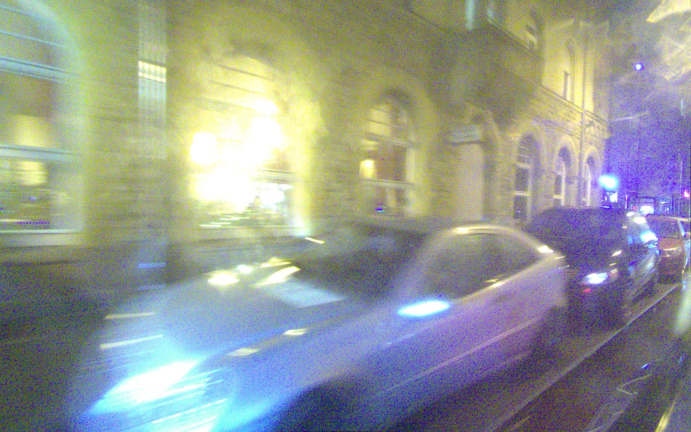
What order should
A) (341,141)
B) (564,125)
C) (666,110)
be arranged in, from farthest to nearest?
(666,110), (564,125), (341,141)

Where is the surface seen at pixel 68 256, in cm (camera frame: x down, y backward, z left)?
(49, -410, 313)

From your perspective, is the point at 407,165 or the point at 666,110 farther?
the point at 666,110

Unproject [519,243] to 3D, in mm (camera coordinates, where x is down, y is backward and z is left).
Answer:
(289, -3353, -1676)

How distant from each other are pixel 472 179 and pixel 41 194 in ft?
30.7

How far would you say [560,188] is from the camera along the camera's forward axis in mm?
15102

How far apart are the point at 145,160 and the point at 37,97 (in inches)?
50.3

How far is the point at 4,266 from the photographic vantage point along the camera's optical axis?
12.3ft

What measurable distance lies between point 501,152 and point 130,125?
9.55 m

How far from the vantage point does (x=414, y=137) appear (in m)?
8.44

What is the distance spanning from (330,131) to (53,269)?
14.3 ft

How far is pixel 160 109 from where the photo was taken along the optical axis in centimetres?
463

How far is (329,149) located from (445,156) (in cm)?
350

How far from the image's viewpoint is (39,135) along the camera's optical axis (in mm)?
4225

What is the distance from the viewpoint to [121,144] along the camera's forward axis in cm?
443

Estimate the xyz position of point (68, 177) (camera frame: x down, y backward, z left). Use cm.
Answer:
(-40, -437, 333)

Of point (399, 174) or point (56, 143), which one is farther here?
point (399, 174)

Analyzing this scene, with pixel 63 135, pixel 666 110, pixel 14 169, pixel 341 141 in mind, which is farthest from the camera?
pixel 666 110

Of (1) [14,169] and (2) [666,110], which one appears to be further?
(2) [666,110]

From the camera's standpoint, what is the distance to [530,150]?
1263 centimetres

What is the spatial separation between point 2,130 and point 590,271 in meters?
7.34

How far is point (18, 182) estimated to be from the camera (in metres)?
4.09

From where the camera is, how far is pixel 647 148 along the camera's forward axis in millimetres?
41670
